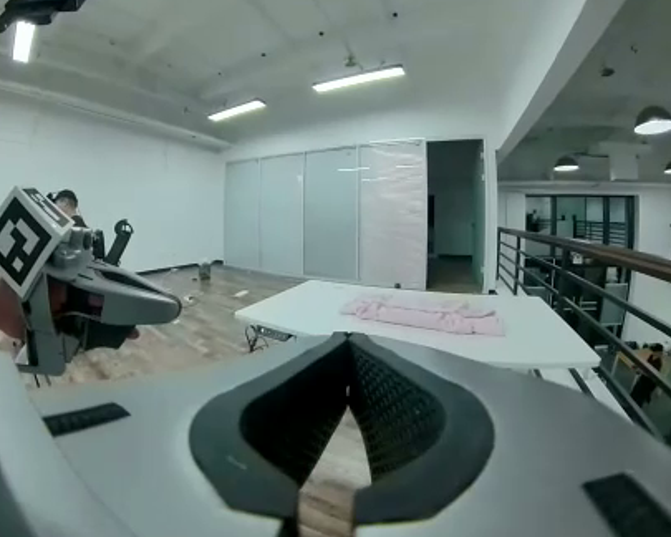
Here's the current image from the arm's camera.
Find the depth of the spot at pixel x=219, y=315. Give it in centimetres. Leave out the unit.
268.0
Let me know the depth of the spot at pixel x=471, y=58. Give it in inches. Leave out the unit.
98.5
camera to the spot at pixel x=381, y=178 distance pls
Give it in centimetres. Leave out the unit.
364.7
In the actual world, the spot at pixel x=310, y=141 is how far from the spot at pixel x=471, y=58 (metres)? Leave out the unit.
2.913
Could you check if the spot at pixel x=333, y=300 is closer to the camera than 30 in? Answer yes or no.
no
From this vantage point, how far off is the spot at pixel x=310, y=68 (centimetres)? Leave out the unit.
308.2
